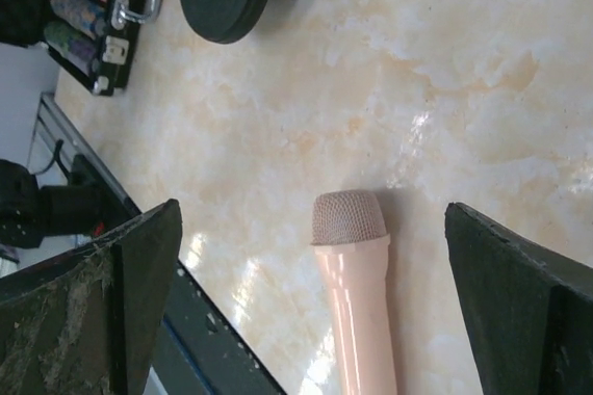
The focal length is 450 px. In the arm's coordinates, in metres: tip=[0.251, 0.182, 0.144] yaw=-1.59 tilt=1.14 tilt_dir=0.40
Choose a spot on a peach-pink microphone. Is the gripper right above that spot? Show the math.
Peach-pink microphone: pixel (351, 238)
Spot straight below the gripper: (475, 206)
Offset right in the picture ≈ -0.056 m
Offset up in the picture ≈ -0.019 m
Picture right, in the arm's axes = (cos(yaw), sin(yaw)) = (cos(-1.59), sin(-1.59)) = (-0.019, -1.000)
Picture up, in the arm's axes = (-sin(yaw), cos(yaw)) = (1.000, -0.019)
Move = offset right · picture right + offset up · picture up = -0.056 · (-0.019, -1.000) + (-0.019) · (1.000, -0.019) = (-0.018, 0.056) m
Goal = tip + move = (0.251, 0.182) + (-0.018, 0.056) = (0.233, 0.238) m
Length of the move = √((-0.018)² + 0.056²) = 0.059 m
Lined up (within 0.02 m)? 0.059 ≥ 0.02, so no
